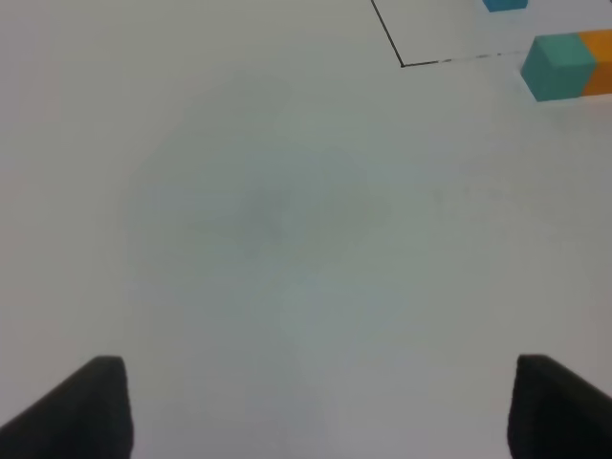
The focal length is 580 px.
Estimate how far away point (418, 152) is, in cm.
48.0
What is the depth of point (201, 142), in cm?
47.0
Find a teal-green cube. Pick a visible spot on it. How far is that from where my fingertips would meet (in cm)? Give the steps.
Where the fingertips would meet: at (327, 374), depth ≈ 12.4 cm
Teal-green cube: at (559, 64), depth ≈ 50.5 cm
Forward = object depth − fingertip depth = 50.5 − 12.4 = 38.1 cm
Right of the fingertips ≈ 21.1 cm
Down from the fingertips ≈ -17.5 cm
Total distance = √(forward² + right² + down²) = √(38.1² + 21.1² + (-17.5)²) = 46.9 cm
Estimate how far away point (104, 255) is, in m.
0.401
